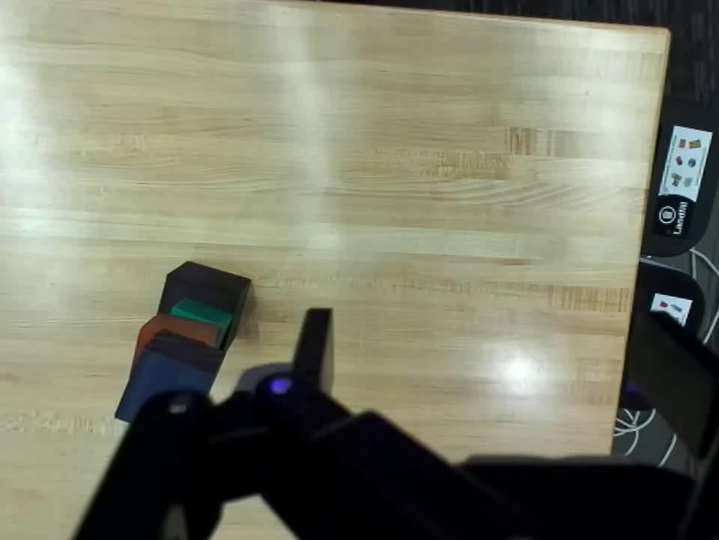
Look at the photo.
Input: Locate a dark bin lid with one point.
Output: column 706, row 205
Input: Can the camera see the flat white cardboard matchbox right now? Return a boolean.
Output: false
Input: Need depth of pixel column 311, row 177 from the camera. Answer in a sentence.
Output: The camera sees pixel column 311, row 177 at a depth of 54.5 centimetres.
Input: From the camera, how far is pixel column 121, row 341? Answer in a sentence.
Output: The depth of pixel column 121, row 341 is 57.4 centimetres.
